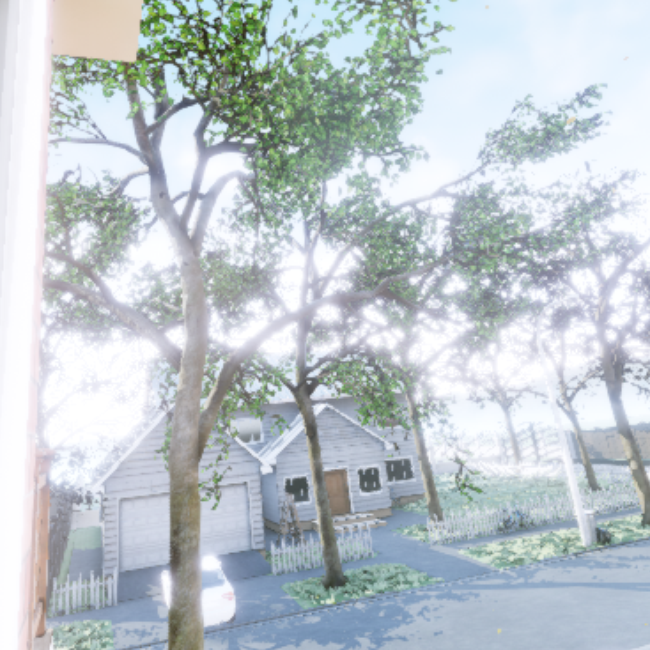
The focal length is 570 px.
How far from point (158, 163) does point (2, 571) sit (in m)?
10.6

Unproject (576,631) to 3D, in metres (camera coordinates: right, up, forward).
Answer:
(5.70, -6.85, 14.98)

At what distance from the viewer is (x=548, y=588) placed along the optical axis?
18.3 metres

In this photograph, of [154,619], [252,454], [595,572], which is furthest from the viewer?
[252,454]

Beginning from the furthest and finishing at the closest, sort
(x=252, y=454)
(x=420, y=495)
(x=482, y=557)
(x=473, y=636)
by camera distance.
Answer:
(x=420, y=495) > (x=252, y=454) > (x=482, y=557) > (x=473, y=636)

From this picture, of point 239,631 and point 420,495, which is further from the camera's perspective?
point 420,495

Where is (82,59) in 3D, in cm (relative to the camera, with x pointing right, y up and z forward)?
(-496, 541, 1045)

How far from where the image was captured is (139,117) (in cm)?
1007

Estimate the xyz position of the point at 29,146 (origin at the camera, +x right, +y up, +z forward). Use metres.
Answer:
(-0.55, 0.33, 0.97)

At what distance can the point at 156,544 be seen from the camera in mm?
22550

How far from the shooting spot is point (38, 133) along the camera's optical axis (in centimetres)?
101

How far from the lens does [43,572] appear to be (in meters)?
3.84

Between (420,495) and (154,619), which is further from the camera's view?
(420,495)

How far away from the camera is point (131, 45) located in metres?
2.22

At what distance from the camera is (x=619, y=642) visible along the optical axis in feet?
46.7

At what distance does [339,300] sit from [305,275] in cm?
892

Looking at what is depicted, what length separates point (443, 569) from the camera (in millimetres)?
21213

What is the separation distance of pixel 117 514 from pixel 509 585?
44.6ft

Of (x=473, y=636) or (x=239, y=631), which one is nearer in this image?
(x=473, y=636)

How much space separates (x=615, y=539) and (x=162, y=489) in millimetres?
17074

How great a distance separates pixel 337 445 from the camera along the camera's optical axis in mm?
31137

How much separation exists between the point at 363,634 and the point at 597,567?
8.66m

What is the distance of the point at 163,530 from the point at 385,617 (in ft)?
31.6
